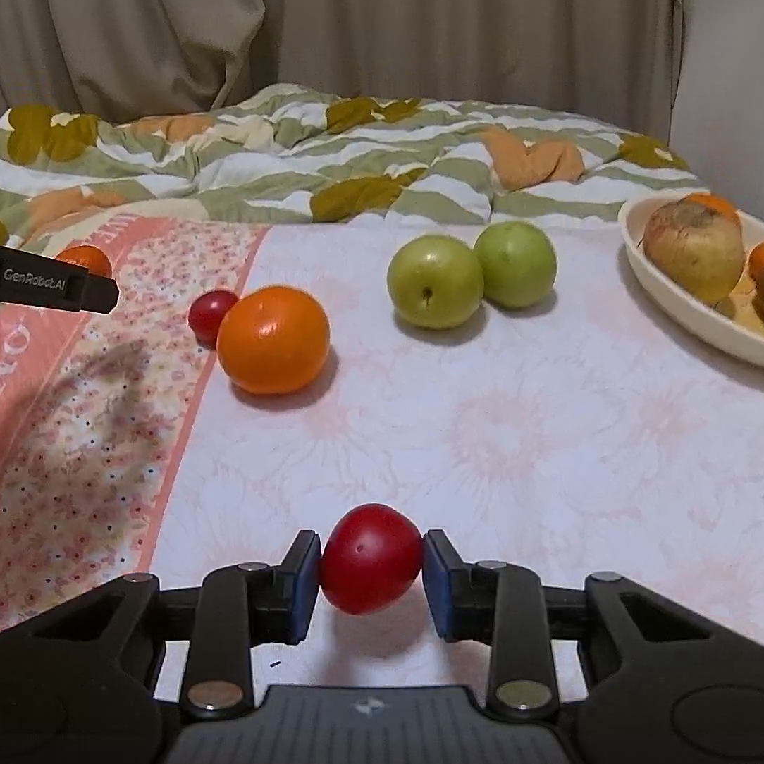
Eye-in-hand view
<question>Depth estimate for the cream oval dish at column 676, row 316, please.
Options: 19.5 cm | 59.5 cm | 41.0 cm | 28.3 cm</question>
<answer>28.3 cm</answer>
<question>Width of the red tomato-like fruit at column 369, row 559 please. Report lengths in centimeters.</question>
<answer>2.6 cm</answer>
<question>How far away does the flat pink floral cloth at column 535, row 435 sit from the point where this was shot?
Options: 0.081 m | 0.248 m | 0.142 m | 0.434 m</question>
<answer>0.248 m</answer>
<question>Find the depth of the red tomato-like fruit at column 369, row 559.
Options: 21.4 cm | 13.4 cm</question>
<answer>13.4 cm</answer>
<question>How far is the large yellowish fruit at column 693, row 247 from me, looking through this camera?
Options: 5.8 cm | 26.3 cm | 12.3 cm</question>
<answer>26.3 cm</answer>
